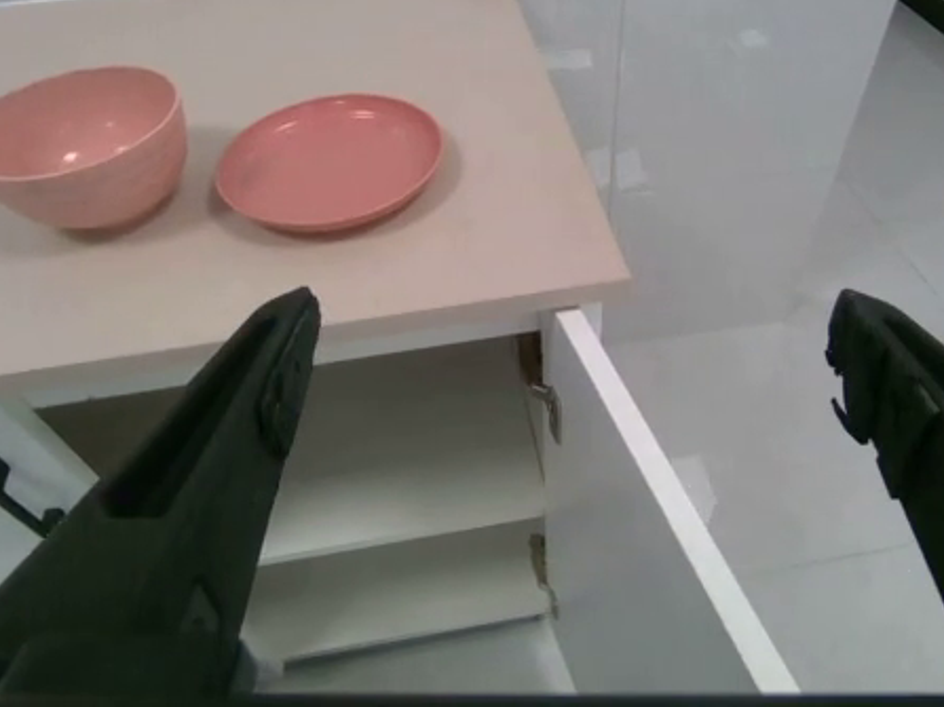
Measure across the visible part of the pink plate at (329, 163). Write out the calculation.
Real size: about 16.6 cm
Endpoints: (220, 163), (438, 163)
Apparent size = 438 - 220 = 218 px
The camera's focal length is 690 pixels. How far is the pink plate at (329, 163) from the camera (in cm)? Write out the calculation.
Depth = focal length * real size / apparent size = 690 * 16.6 / 218 = 52.5 cm
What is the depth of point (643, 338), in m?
1.40
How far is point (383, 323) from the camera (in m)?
0.43
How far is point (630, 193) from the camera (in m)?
1.19
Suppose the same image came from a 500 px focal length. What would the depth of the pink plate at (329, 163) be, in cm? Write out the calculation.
Depth = focal length * real size / apparent size = 500 * 16.6 / 218 = 38.1 cm
